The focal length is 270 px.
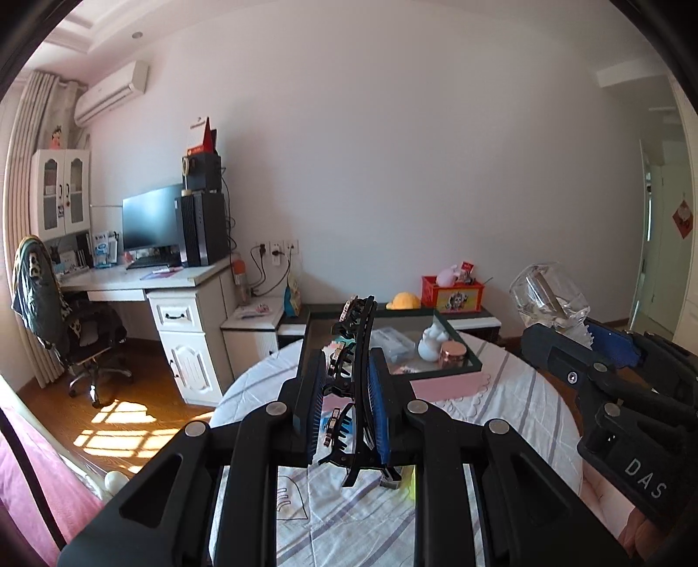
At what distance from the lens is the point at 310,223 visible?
1507 millimetres

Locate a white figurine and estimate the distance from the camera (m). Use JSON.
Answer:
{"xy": [432, 345], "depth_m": 0.459}

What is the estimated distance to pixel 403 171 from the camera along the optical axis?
1.427 m

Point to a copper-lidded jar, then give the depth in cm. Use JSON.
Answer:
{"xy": [452, 353], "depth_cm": 40.3}

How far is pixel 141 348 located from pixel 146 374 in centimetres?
43.1

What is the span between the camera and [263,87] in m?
1.258

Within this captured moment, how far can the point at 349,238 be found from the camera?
1.533 m

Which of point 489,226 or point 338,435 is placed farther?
point 489,226

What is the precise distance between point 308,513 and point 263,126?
66.67 inches

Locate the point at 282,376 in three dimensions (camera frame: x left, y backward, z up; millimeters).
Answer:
(106, -443, -154)

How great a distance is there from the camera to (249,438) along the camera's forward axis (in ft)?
0.210

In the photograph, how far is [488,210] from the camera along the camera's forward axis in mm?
1485

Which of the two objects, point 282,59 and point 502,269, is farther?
point 502,269

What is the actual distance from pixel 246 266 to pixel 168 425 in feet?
3.416

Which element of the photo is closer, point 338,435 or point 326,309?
point 338,435

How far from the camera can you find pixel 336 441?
0.097m

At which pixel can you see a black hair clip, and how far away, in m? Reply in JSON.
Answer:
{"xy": [356, 384], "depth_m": 0.106}

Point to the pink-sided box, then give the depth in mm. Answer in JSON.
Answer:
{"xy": [454, 384], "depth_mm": 364}

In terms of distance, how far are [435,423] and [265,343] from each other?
1.301m

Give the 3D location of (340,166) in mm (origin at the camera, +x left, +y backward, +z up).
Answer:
(20, -1417, 686)

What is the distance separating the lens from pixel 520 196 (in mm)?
1454
